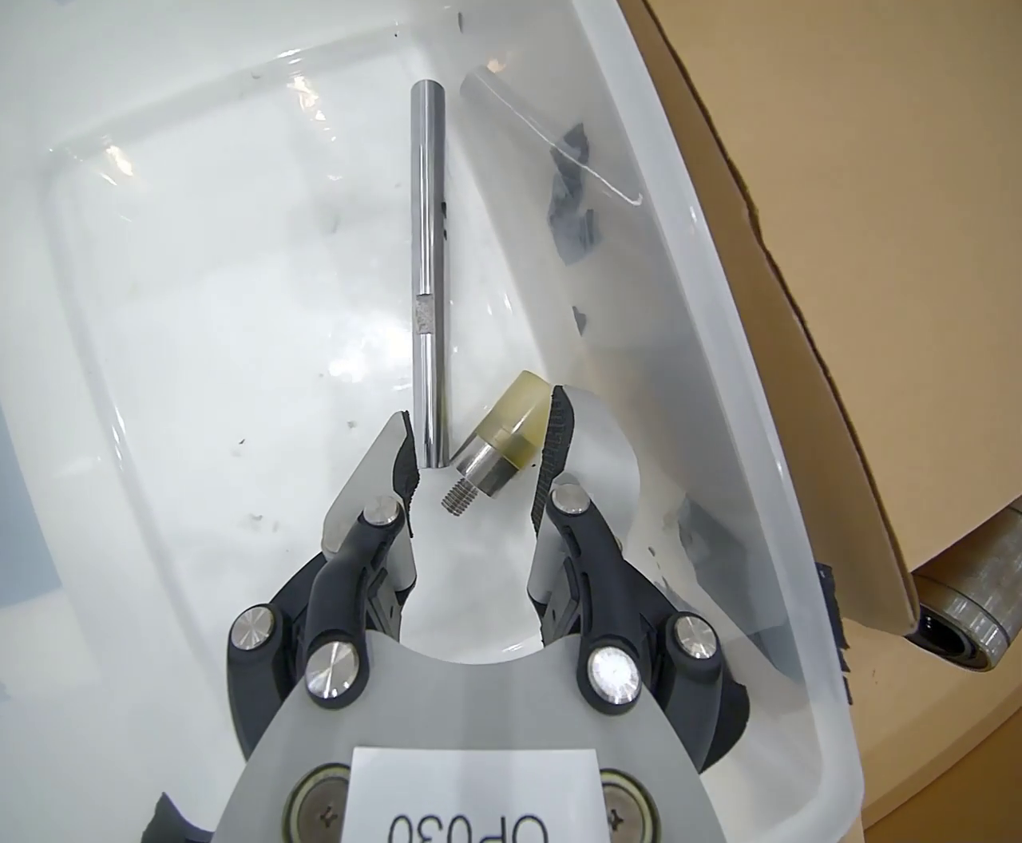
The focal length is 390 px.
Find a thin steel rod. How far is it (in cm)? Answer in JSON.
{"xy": [428, 263], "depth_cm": 14.6}
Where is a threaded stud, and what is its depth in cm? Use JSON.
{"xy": [512, 440], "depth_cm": 14.0}
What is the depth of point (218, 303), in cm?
15.5
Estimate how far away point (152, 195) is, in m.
0.153
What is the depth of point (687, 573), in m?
0.111
